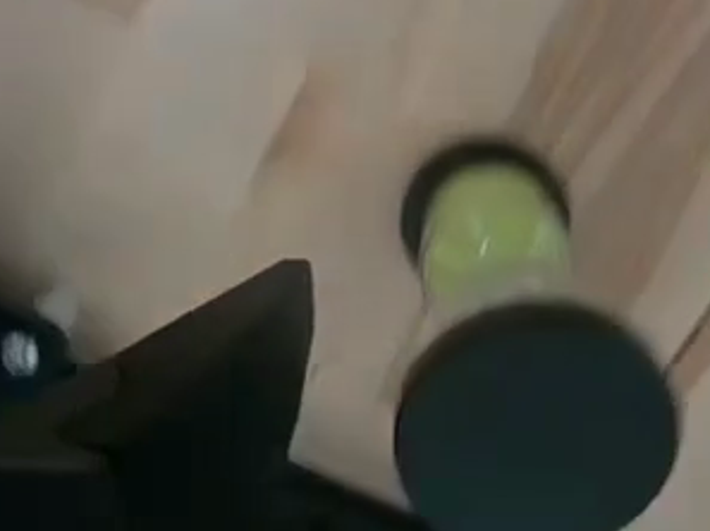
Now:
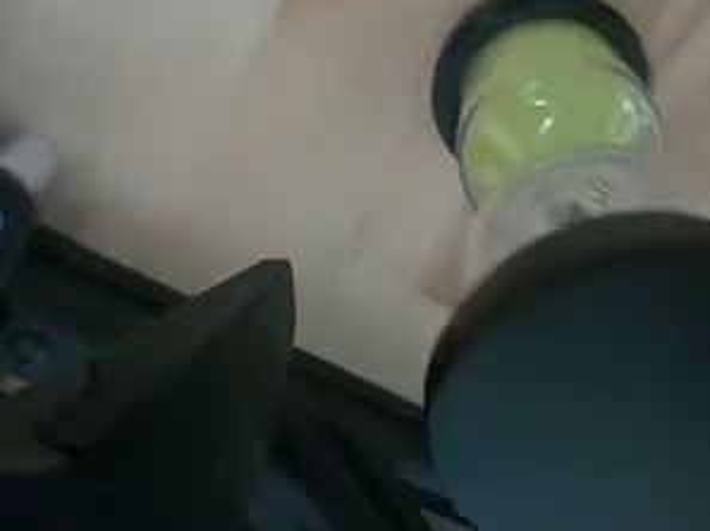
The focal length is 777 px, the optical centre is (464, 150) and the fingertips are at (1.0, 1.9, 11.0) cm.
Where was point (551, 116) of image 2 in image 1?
[486, 240]
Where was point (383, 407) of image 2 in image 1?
[366, 508]
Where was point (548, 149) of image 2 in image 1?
[485, 266]
